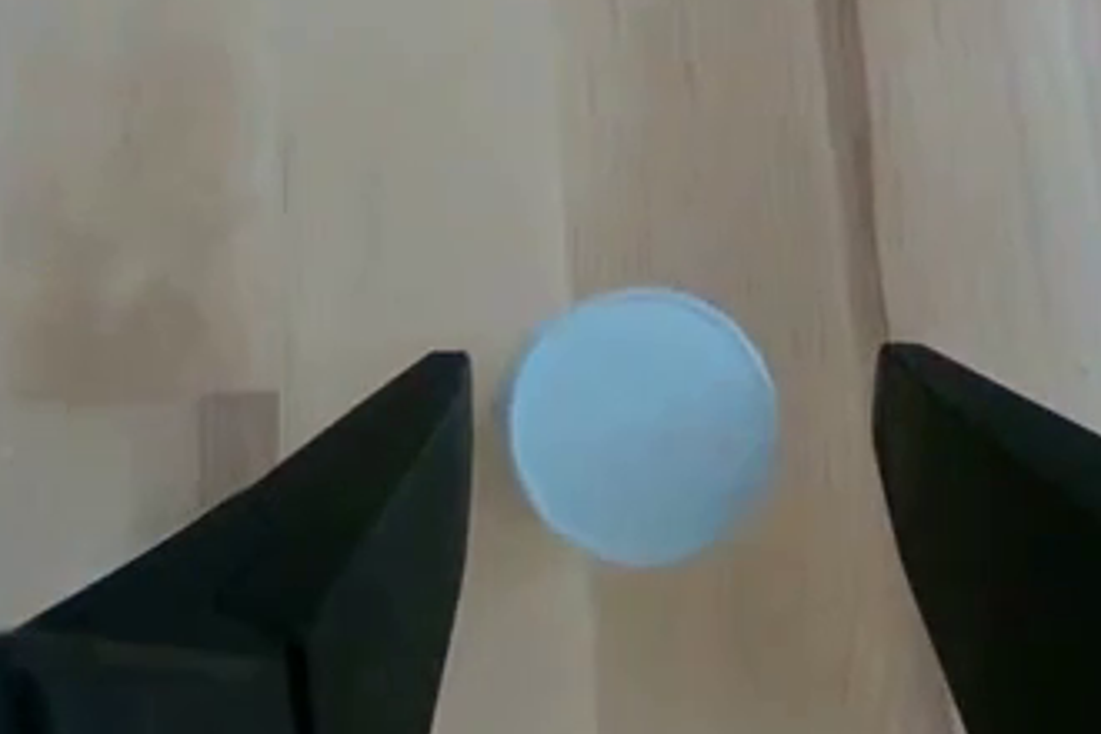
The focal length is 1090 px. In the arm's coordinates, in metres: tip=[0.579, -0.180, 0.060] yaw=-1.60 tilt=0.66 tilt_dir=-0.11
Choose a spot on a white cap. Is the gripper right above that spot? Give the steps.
White cap: pixel (642, 428)
Where the gripper would land: (702, 404)
Offset right in the picture ≈ -0.007 m
Offset up in the picture ≈ -0.003 m
Picture right, in the arm's axes = (cos(yaw), sin(yaw)) = (cos(-1.60), sin(-1.60)) = (-0.029, -1.000)
Picture up, in the arm's axes = (-sin(yaw), cos(yaw)) = (1.000, -0.029)
Move = offset right * picture right + offset up * picture up = -0.007 * (-0.029, -1.000) + (-0.003) * (1.000, -0.029) = (-0.003, 0.007) m
New position = tip + move = (0.579, -0.180) + (-0.003, 0.007) = (0.576, -0.173) m
Distance to move = sqrt((-0.003)^2 + 0.007^2) = 0.008 m
Lined up (within 0.02 m)? 0.008 < 0.02, so yes
